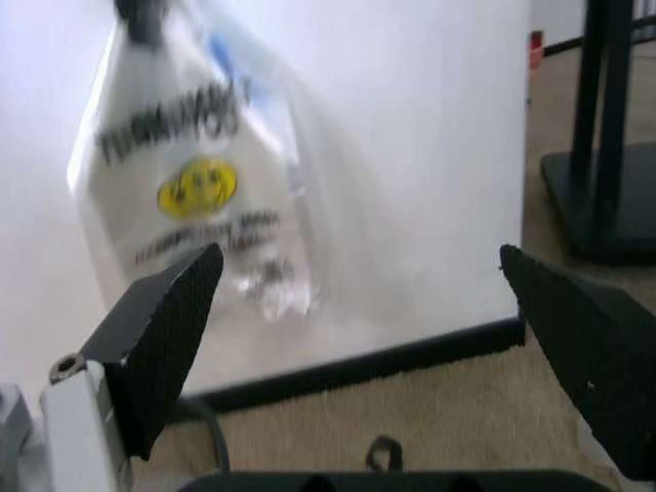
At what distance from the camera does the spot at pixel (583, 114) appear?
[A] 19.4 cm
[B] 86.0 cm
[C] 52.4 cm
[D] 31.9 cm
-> B
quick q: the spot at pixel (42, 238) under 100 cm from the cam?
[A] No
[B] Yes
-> B
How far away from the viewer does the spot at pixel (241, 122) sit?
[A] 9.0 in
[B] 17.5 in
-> B
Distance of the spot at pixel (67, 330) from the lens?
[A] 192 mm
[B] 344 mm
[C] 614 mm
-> C
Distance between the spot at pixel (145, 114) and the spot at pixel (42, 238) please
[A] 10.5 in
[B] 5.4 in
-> A
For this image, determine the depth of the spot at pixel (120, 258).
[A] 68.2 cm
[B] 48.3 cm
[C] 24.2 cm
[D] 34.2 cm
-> B
